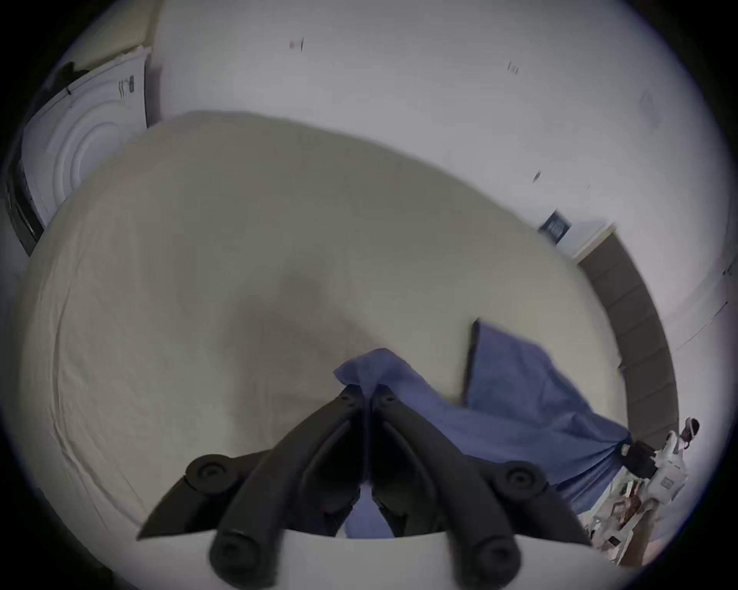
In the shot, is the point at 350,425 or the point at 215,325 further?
the point at 215,325

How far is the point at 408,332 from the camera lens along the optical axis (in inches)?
10.35

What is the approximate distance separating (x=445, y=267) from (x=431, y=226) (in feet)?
0.346

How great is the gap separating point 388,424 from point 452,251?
14.63 inches

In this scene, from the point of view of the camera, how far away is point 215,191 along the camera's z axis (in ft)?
0.917

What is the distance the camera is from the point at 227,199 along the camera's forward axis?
0.278m

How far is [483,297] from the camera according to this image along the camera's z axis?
35.1cm

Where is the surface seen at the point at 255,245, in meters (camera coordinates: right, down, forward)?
(-0.148, -0.066, 0.255)

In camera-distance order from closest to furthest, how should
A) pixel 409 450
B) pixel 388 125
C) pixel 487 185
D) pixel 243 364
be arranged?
pixel 409 450 → pixel 243 364 → pixel 388 125 → pixel 487 185

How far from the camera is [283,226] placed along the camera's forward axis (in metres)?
0.286

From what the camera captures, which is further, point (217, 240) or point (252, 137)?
point (252, 137)

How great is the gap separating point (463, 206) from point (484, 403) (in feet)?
1.683

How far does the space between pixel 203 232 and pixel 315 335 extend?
8.43 inches

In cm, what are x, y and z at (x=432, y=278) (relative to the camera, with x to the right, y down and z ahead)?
(9.9, -2.7, 32.8)

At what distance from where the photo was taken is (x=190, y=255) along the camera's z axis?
214mm

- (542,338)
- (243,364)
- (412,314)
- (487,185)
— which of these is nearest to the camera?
(243,364)

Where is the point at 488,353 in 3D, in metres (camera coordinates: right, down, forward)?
(0.170, 0.082, 0.274)

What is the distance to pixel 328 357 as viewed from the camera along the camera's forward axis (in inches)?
8.55

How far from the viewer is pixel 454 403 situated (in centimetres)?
23.0

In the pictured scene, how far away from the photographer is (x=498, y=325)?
1.076ft

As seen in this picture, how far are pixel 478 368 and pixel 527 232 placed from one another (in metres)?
0.738

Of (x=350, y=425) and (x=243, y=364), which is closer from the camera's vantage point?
(x=350, y=425)

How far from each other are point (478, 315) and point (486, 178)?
66.4 cm
